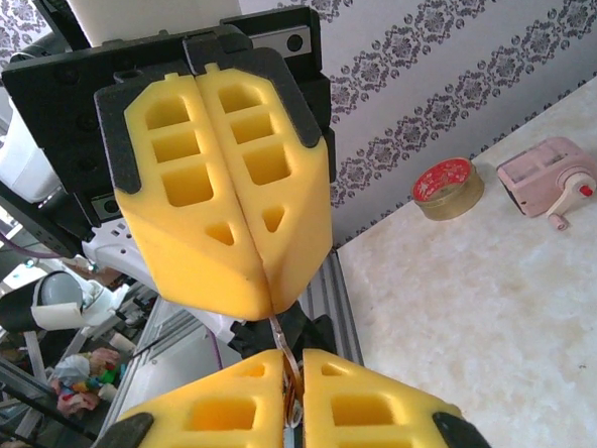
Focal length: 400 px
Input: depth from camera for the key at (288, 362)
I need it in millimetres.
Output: The key at (288, 362) sits about 88 mm away.
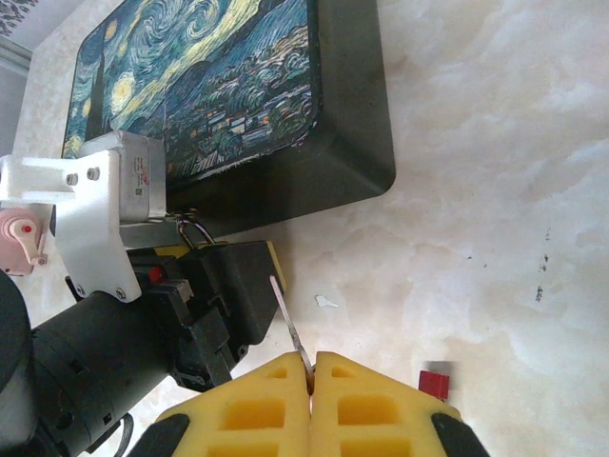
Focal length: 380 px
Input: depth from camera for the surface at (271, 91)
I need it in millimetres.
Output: The surface at (271, 91) sits about 166 mm away.
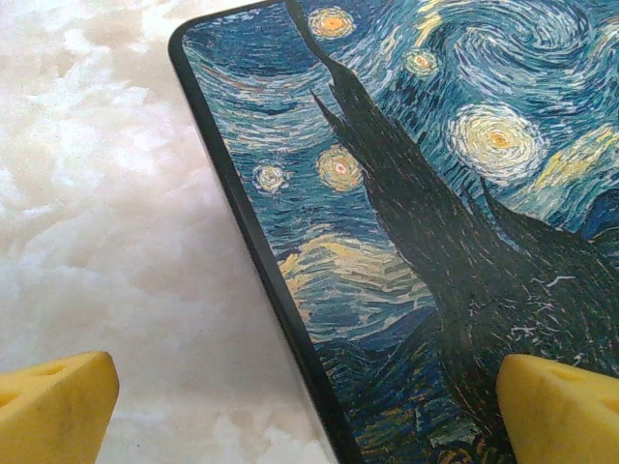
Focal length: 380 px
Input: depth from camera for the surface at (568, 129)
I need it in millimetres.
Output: The surface at (568, 129) sits about 128 mm away.
